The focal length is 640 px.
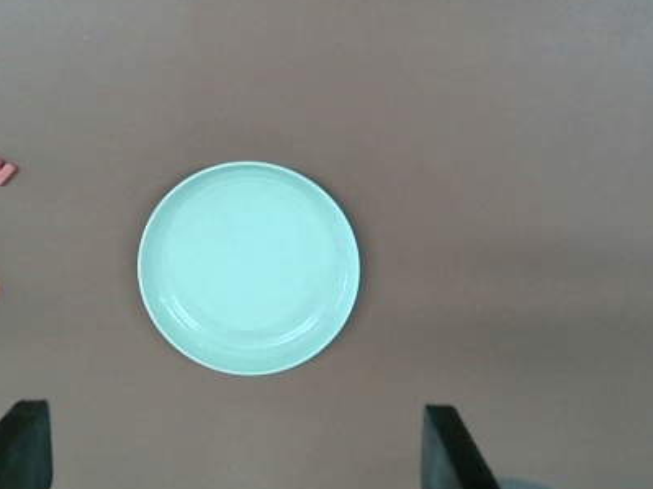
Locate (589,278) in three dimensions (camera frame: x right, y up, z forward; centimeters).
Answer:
(24.1, -3.0, 60.1)

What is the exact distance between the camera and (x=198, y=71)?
0.544m

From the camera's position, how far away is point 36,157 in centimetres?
55.9

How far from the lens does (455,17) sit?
54.1cm

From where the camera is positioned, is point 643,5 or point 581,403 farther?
point 581,403

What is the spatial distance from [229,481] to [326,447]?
0.103 m

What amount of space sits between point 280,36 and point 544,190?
27.3cm

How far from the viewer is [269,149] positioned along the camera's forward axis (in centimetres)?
56.3

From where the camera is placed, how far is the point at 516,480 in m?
0.647

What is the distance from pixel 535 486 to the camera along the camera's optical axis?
64.7 cm

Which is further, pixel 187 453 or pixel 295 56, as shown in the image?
pixel 187 453

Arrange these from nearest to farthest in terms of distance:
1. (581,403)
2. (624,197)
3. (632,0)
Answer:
(632,0), (624,197), (581,403)

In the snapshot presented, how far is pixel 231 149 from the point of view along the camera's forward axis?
22.14 inches

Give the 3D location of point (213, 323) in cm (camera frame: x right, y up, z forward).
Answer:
(-10.7, -7.3, 59.8)

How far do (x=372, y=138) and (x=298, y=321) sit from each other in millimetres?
183

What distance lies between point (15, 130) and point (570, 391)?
572 mm

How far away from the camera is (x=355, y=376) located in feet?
2.032
